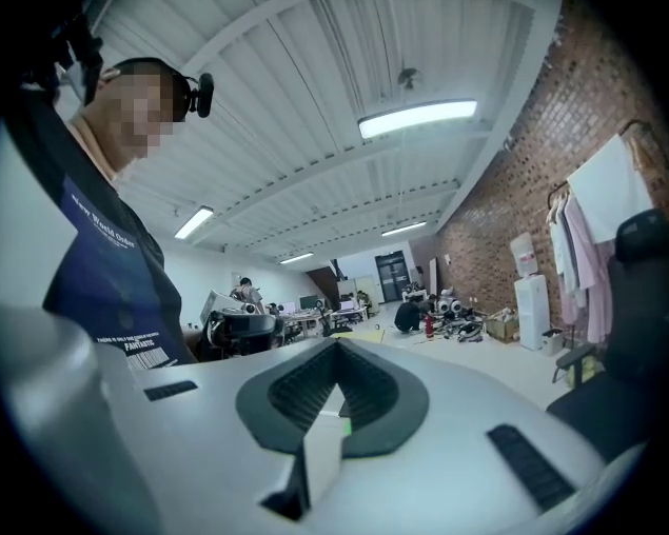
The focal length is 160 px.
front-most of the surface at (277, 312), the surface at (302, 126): The surface at (302, 126)
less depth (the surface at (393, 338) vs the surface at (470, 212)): The surface at (470, 212)
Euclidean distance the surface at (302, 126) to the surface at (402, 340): 3.86 m
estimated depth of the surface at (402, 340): 2.96 m
